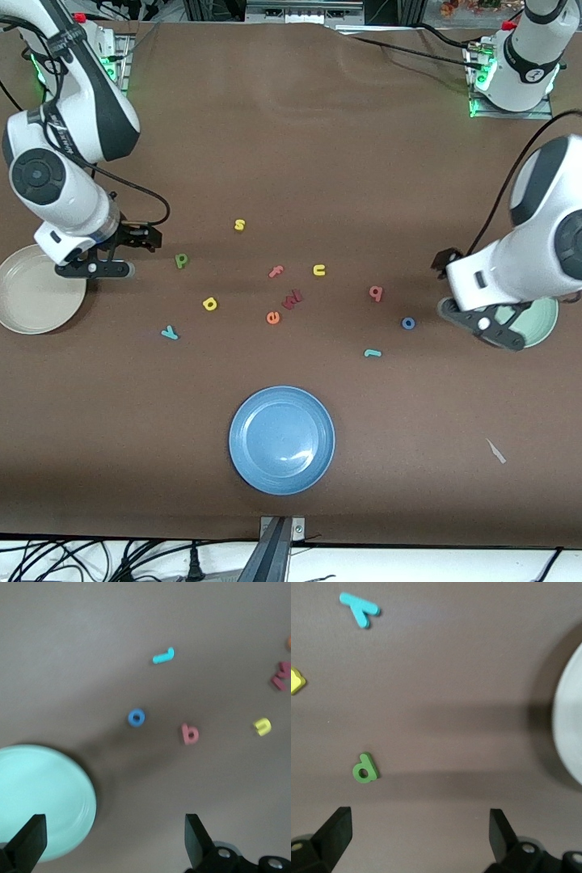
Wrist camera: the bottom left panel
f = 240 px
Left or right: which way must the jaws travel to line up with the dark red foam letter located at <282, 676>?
Right, as far as I can tell.

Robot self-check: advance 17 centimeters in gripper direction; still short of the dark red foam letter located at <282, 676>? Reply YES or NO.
YES

